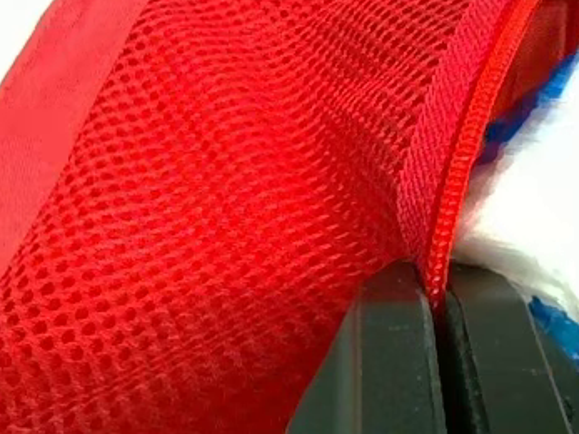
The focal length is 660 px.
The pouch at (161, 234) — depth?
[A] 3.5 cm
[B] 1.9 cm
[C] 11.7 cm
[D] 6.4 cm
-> [C]
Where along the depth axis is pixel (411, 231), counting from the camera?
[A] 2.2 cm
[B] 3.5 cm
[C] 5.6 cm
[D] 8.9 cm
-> [D]
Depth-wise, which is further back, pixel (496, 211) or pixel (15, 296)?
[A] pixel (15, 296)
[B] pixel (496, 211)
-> [A]
